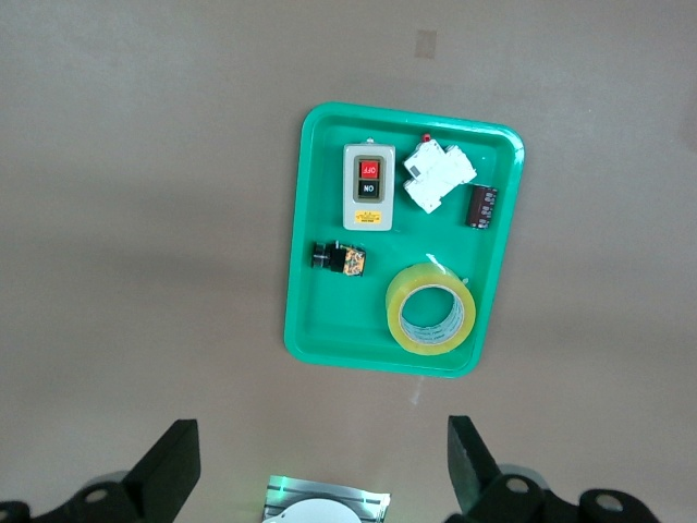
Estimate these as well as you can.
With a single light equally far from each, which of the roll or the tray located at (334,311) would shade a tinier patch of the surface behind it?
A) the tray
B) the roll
B
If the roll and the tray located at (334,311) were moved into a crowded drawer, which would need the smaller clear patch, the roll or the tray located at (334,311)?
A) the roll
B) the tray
A
